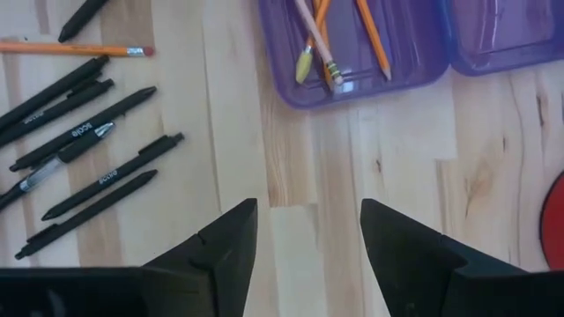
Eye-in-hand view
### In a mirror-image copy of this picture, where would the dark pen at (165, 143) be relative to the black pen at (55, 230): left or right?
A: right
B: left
B

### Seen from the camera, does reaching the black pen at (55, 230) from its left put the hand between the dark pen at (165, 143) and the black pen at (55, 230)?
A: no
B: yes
A

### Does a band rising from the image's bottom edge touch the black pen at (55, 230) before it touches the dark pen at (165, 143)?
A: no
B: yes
B

